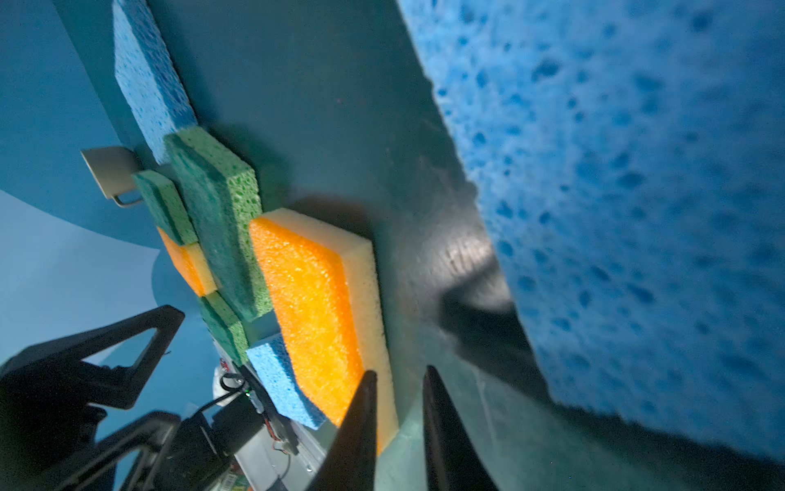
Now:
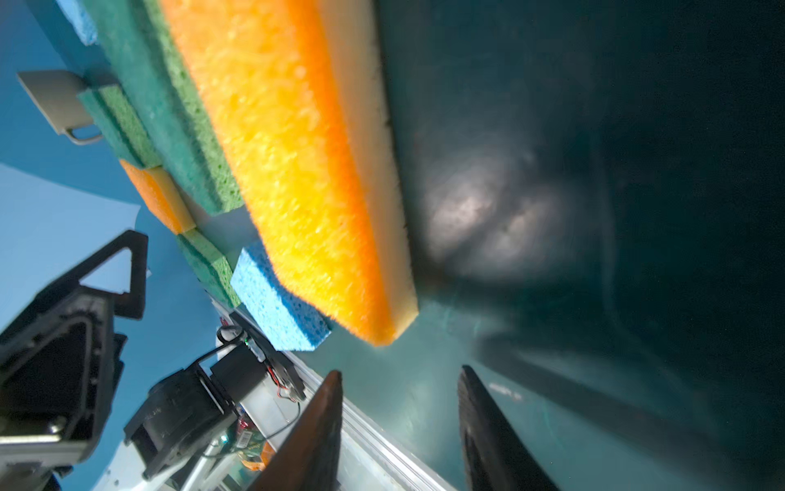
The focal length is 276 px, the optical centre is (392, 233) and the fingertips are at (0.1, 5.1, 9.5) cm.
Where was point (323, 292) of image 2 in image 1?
[328, 403]
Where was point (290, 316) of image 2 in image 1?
[299, 400]
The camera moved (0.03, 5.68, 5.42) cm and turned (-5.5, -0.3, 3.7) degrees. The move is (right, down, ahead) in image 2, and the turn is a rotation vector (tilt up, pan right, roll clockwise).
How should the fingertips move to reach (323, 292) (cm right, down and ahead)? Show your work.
Same point in image 1: (328, 403)
Lens distortion: small, but non-square pixels can throw off triangulation
Depth by eye ≈ 9.5 cm
Right of the camera = (x - centre x) * depth / focal length = (323 - 392) * 9.5 / 276 = -2.4 cm
Down from the camera = (y - centre y) * depth / focal length = (292 - 233) * 9.5 / 276 = 2.0 cm
From the fingertips = (right, down, depth) - fingertips = (-2.4, 2.0, 9.5) - (0.1, 5.1, 9.5) = (-2.5, -3.1, 0.0) cm
Is that point where the fingertips would close? no
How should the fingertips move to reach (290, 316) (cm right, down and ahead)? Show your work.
Same point in image 1: (299, 400)
Lens distortion: small, but non-square pixels can throw off triangulation
Depth by eye ≈ 17.8 cm
Right of the camera ≈ -6.6 cm
Down from the camera ≈ 5.0 cm
From the fingertips = (right, down, depth) - fingertips = (-6.6, 5.0, 17.8) - (0.1, 5.1, 9.5) = (-6.7, -0.1, 8.3) cm
Is that point where the fingertips would close? no
